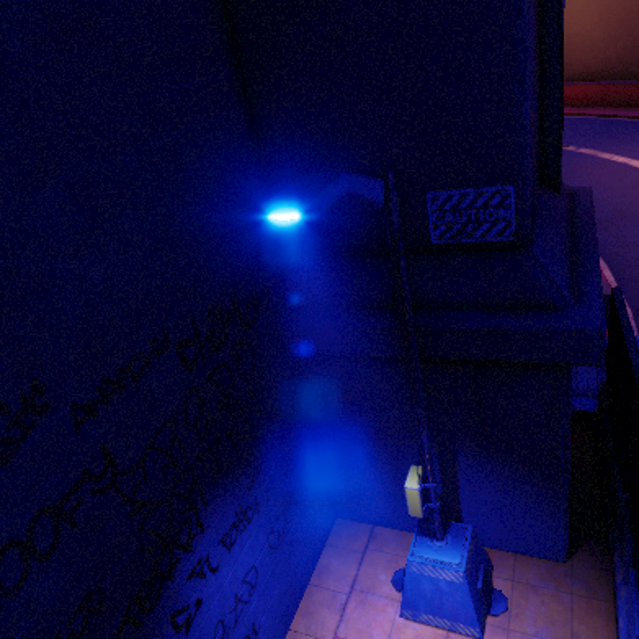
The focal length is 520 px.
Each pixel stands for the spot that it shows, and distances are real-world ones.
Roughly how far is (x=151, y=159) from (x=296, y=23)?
2208 mm

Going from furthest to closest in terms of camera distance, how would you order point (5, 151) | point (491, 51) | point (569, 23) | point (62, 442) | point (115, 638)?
point (569, 23) > point (491, 51) > point (115, 638) > point (62, 442) > point (5, 151)

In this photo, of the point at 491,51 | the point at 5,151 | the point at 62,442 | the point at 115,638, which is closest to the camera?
the point at 5,151

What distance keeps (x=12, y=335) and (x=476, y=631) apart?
6.35 m

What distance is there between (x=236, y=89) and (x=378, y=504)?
6.18m

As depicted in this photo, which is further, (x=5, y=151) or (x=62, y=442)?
(x=62, y=442)

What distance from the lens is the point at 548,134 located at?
7.42m

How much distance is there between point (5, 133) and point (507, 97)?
432 centimetres

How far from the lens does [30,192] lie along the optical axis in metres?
3.56

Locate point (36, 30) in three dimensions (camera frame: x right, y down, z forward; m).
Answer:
(-1.99, -2.03, 3.59)

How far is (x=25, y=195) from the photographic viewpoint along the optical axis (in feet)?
11.6

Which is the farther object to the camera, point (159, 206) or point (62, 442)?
point (159, 206)

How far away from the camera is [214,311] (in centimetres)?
553

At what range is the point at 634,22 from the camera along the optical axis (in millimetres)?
28441

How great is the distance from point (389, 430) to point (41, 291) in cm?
496

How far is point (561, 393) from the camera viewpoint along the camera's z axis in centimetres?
599

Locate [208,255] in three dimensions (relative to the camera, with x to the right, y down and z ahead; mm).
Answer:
(-1173, -666, 5418)

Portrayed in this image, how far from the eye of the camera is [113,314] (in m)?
4.26

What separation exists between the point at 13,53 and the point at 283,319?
13.1 ft

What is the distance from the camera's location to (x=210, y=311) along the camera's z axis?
5.46m

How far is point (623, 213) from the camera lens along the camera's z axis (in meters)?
17.6

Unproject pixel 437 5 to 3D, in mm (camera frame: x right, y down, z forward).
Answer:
(1077, -2909, 4901)

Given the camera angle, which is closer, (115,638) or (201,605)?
(115,638)
